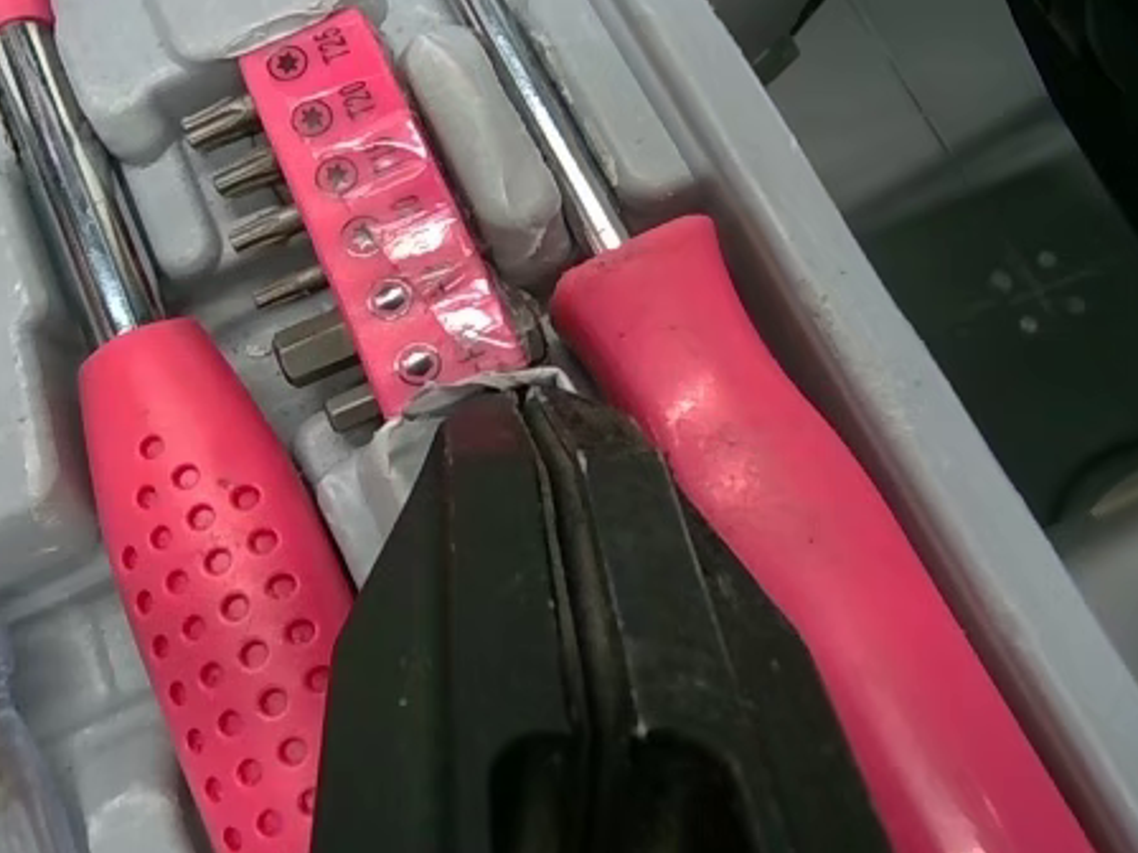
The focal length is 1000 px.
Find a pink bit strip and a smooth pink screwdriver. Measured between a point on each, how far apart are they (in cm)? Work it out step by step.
Pink bit strip: pixel (369, 209), depth ~ 10.7 cm
Smooth pink screwdriver: pixel (763, 445), depth ~ 9.4 cm
Gap in the image plane ~ 4.5 cm
Depth gap = 10.7 - 9.4 = 1.3 cm
Total distance = sqrt(gap in the image plane**2 + depth gap**2) = sqrt(4.5**2 + 1.3**2) = 4.7 cm
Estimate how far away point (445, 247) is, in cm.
10.6
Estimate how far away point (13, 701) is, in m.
0.10
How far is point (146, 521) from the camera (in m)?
0.10
